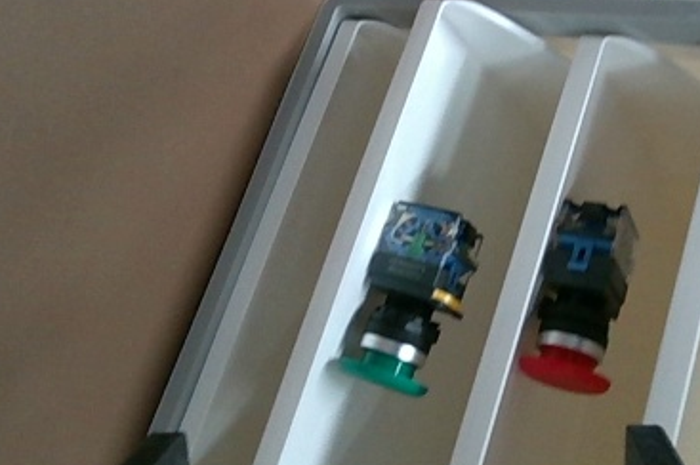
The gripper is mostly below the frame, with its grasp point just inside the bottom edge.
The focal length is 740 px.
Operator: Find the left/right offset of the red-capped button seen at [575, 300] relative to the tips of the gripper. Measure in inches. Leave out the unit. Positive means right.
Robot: 2.3
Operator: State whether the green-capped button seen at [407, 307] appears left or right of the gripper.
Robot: left
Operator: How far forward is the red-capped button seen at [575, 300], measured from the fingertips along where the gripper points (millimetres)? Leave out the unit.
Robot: 143
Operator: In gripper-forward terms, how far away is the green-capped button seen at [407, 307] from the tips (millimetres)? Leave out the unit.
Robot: 145
